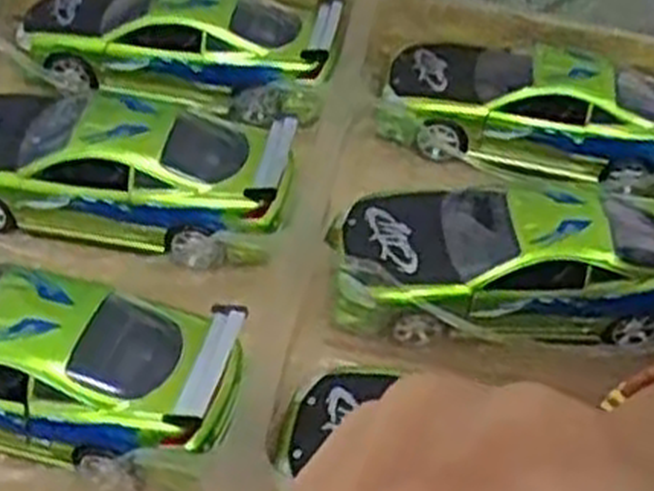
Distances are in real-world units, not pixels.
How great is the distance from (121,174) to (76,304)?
6.3 cm

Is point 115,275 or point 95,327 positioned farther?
point 115,275

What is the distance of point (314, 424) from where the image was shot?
28.5 centimetres

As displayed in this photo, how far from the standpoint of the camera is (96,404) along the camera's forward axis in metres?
0.28

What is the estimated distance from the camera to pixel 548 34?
1.363 feet

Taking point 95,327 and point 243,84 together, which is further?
point 243,84

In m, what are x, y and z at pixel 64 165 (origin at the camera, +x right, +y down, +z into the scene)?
(-0.090, -0.027, 0.347)

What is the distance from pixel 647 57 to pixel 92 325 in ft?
0.85

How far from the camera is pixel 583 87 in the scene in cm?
38.9

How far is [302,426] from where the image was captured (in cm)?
28.7

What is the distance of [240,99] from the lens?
1.324ft

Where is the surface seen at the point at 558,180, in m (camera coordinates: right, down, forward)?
(0.093, -0.026, 0.400)

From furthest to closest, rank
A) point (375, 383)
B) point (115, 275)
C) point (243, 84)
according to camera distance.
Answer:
1. point (243, 84)
2. point (115, 275)
3. point (375, 383)

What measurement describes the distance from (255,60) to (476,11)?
9.5 centimetres

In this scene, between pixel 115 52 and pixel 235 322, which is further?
pixel 115 52

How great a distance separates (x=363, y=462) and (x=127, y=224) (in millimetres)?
214

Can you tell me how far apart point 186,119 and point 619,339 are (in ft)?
0.56

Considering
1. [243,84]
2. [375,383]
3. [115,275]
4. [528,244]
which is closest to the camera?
[375,383]

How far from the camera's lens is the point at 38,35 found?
40.7 centimetres

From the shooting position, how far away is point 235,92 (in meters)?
0.40

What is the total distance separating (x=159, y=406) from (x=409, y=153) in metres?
0.17

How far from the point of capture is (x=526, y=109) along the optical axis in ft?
1.28

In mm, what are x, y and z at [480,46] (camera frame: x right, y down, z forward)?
(65, -84, 424)
